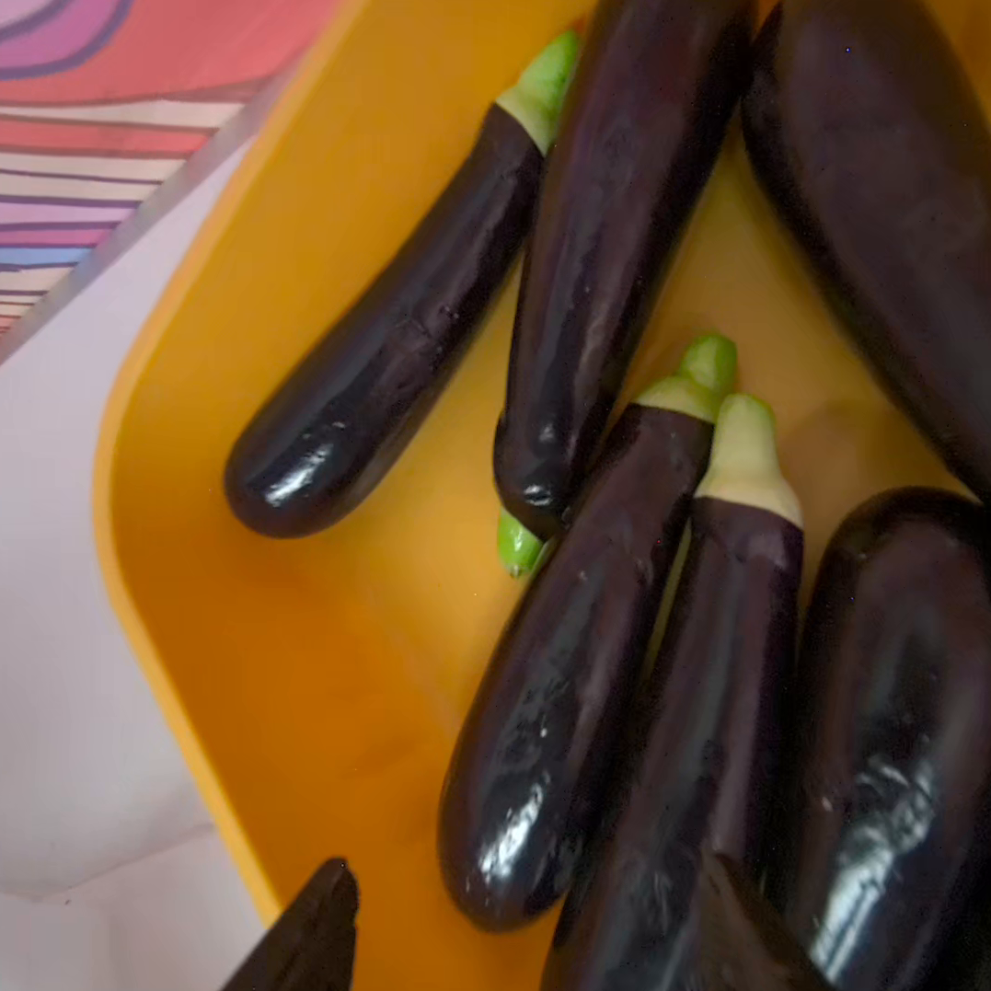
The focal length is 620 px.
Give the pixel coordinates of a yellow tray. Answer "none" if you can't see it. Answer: (176, 466)
